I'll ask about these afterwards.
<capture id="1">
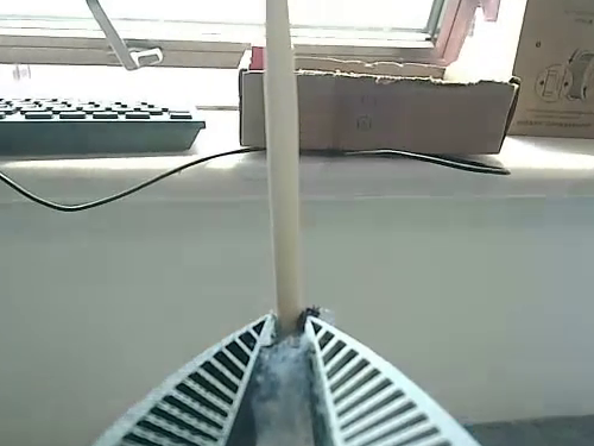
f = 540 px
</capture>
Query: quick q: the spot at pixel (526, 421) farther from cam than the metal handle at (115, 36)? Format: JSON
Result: {"result": false}
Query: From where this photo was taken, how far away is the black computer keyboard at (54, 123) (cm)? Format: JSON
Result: {"result_cm": 33.5}
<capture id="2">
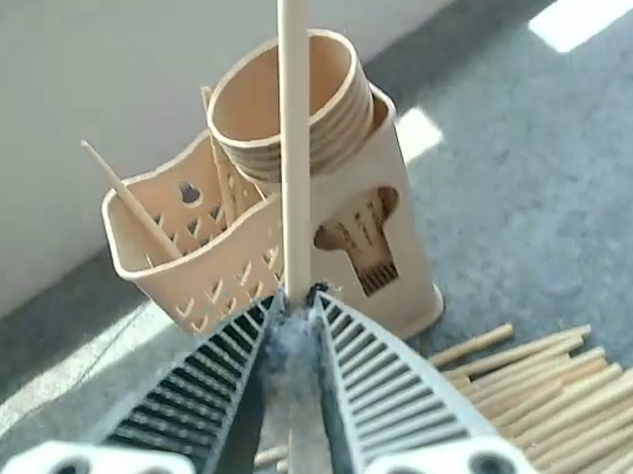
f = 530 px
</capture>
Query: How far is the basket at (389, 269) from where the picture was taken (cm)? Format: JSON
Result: {"result_cm": 30.4}
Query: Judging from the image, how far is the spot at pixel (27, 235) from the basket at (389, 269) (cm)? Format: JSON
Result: {"result_cm": 34.5}
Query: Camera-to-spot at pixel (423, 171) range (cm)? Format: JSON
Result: {"result_cm": 43.7}
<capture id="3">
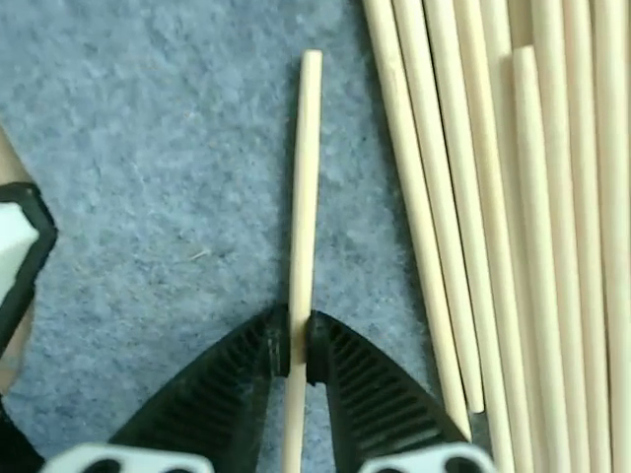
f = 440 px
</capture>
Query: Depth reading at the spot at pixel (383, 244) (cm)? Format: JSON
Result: {"result_cm": 11.3}
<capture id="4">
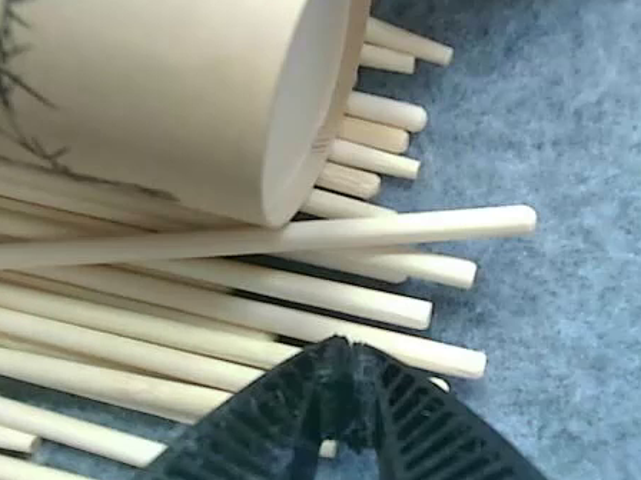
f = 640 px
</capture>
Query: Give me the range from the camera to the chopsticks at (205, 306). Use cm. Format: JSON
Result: {"result_cm": 14.0}
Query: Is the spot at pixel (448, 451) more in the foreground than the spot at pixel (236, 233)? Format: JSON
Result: {"result": true}
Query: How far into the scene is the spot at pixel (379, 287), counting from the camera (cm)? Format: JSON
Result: {"result_cm": 13.7}
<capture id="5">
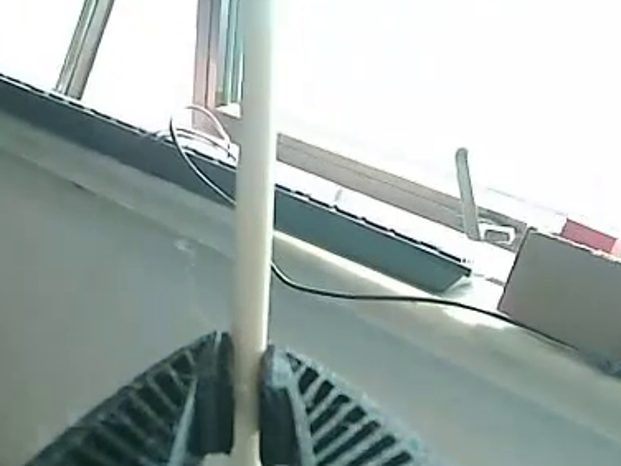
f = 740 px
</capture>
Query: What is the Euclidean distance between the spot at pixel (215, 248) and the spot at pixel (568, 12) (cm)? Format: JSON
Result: {"result_cm": 47.1}
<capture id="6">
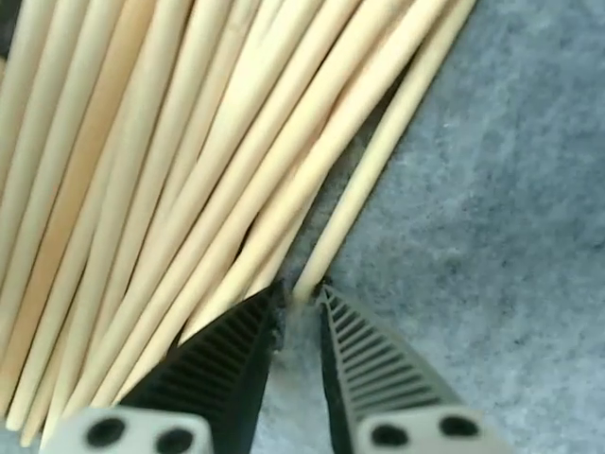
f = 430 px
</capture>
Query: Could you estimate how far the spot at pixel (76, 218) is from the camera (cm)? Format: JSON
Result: {"result_cm": 10.8}
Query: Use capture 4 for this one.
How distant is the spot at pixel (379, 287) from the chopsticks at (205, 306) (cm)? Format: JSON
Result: {"result_cm": 3.7}
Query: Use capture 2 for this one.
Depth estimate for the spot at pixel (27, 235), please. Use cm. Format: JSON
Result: {"result_cm": 47.2}
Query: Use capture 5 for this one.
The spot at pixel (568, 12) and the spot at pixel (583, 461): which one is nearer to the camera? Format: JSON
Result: {"result": "spot at pixel (583, 461)"}
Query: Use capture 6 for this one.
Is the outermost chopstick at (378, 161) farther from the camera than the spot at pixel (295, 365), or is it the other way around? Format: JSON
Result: {"result": "spot at pixel (295, 365)"}
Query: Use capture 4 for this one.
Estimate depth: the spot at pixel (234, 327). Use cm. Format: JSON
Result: {"result_cm": 14.0}
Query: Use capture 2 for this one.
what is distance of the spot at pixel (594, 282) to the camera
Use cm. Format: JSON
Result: {"result_cm": 33.1}
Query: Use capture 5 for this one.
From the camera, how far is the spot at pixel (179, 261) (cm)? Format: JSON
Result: {"result_cm": 53.0}
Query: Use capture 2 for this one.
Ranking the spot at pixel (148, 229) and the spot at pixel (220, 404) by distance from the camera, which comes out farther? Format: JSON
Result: {"result": "spot at pixel (148, 229)"}
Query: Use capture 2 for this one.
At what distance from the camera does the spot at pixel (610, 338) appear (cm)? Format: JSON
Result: {"result_cm": 30.7}
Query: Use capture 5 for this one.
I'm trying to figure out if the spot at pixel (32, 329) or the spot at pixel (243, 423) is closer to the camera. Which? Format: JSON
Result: {"result": "spot at pixel (243, 423)"}
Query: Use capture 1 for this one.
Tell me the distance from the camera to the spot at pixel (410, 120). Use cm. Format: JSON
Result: {"result_cm": 36.6}
